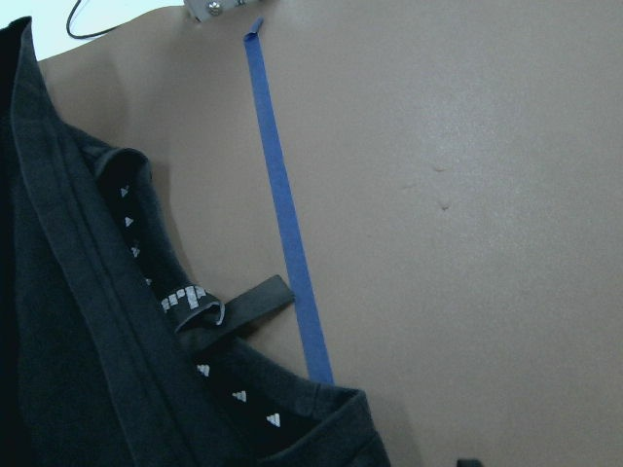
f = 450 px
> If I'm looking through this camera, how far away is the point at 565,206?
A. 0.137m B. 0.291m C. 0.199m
C. 0.199m
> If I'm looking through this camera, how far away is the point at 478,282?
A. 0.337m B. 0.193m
B. 0.193m
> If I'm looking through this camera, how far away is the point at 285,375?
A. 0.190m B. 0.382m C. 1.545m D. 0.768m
A. 0.190m
